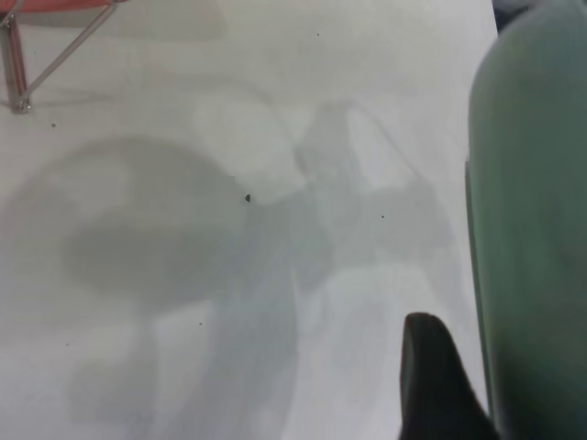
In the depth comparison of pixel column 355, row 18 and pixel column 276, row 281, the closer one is pixel column 276, row 281.
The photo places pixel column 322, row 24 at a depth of 45 centimeters.
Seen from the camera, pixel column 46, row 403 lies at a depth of 25 centimeters.
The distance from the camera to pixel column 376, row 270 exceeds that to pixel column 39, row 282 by 19 centimeters.
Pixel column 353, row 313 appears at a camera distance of 41 centimeters.
